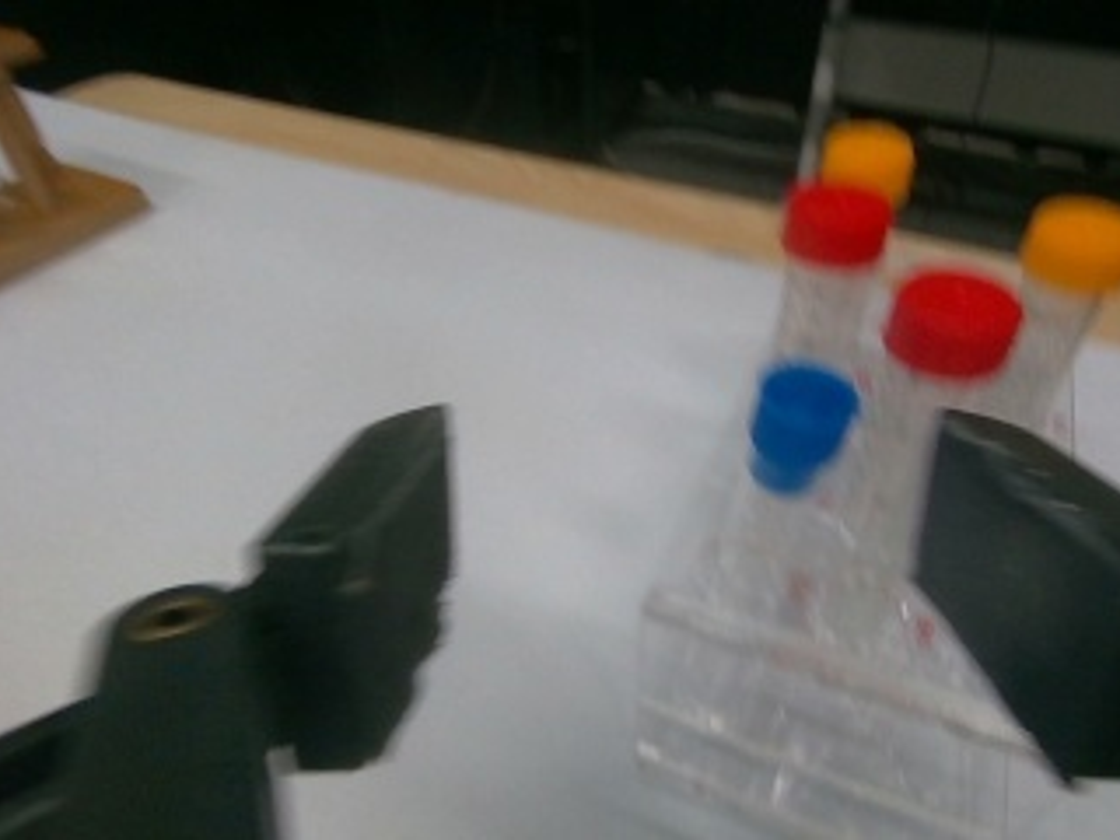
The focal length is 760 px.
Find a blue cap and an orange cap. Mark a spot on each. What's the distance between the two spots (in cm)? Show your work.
Blue cap: pixel (806, 414), depth: about 12.0 cm
Orange cap: pixel (866, 148), depth: about 18.4 cm
Gap across the image: about 7.2 cm
Depth gap = 18.4 - 12.0 = 6.4 cm
Distance = sqrt(gap across the image^2 + depth gap^2) = sqrt(7.2^2 + 6.4^2) = 9.6 cm
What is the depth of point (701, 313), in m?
0.34
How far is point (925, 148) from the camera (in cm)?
193.2
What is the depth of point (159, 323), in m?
0.33
